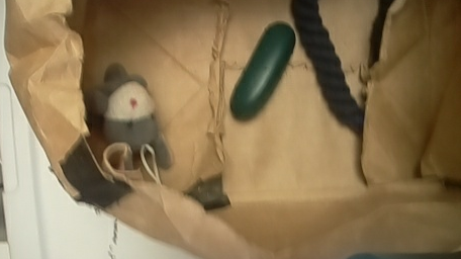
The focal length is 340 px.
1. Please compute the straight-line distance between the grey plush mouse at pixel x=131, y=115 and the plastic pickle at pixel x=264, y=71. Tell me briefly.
Around 0.094 m, point to point.
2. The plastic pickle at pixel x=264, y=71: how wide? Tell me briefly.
Just about 0.026 m.
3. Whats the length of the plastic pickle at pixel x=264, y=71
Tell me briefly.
around 0.074 m
